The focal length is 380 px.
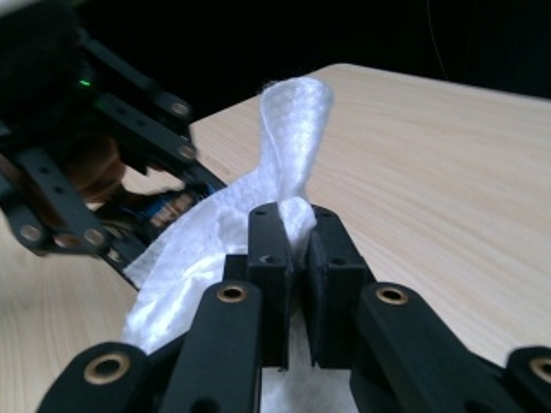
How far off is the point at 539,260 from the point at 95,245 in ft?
0.867

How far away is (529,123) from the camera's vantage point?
0.389 m

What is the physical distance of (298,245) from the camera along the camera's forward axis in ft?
0.303

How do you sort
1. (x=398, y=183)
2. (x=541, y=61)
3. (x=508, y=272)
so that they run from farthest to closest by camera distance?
1. (x=541, y=61)
2. (x=398, y=183)
3. (x=508, y=272)

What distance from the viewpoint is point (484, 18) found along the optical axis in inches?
54.45

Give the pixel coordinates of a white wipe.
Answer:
[267, 181]

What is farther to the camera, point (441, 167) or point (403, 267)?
point (441, 167)

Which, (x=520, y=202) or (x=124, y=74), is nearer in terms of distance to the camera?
(x=124, y=74)

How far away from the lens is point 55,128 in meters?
0.152

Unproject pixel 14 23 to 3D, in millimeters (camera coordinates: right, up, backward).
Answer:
(-86, 61, -117)

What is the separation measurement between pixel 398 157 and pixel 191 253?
12.09 inches

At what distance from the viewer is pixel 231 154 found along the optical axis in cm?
44.2

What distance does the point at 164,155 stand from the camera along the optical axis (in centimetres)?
16.5

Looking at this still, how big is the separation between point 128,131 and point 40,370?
187 mm

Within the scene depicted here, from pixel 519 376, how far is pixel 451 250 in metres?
0.233

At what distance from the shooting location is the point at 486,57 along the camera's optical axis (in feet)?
4.751

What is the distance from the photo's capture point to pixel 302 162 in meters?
0.116

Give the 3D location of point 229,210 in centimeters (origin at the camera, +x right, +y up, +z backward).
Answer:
(-1.5, -0.1, -12.5)
